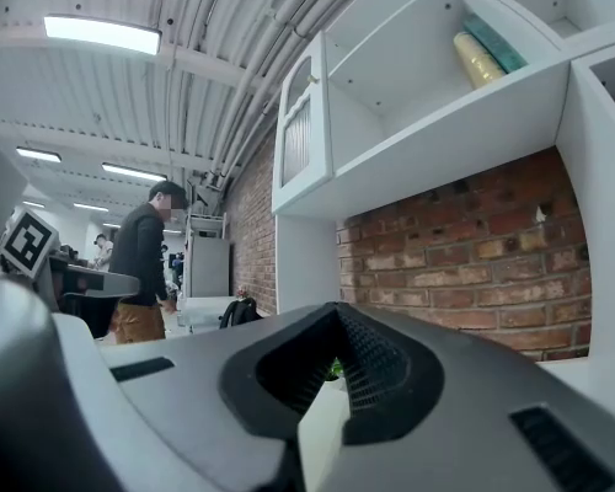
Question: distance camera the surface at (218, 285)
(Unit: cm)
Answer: It's about 262.4 cm away.

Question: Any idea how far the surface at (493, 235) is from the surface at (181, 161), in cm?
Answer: Just about 401.0 cm.

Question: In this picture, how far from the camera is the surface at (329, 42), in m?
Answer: Approximately 0.418 m.

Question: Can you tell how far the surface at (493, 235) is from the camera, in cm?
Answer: That's 31.8 cm.

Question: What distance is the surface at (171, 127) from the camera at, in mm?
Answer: Depth: 2126 mm.

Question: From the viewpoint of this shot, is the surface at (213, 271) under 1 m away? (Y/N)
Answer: N.

